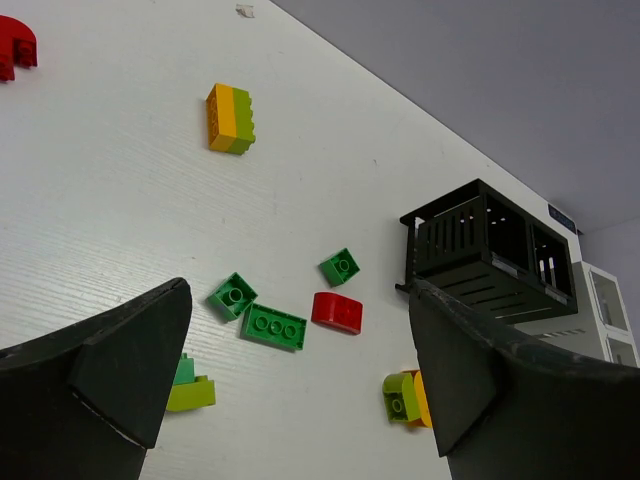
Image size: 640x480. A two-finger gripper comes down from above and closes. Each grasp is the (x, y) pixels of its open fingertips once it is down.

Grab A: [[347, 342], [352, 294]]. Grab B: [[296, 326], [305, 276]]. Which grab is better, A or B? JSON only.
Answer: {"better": "A", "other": "misses"}

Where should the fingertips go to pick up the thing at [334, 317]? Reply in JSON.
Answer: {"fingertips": [[305, 303], [364, 319]]}

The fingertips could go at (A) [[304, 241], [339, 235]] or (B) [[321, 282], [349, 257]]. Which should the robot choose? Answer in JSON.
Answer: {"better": "B", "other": "misses"}

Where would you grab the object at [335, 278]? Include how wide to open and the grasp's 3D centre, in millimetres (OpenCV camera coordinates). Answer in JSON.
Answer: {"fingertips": [[320, 247], [352, 287]], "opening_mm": 60, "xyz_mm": [28, 28, 457]}

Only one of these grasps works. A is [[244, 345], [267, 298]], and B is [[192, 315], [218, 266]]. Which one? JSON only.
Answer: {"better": "A", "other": "slips"}

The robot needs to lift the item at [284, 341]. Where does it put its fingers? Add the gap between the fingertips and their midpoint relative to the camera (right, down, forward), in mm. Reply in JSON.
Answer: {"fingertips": [[244, 348], [267, 296]], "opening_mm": 57, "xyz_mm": [-54, 76, 382]}

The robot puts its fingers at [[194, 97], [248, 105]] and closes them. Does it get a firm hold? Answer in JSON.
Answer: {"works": true}

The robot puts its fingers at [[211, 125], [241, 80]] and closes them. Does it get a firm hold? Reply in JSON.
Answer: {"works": false, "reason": "finger_hits_object"}

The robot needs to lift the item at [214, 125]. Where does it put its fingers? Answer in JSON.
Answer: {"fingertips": [[188, 115], [261, 131]]}

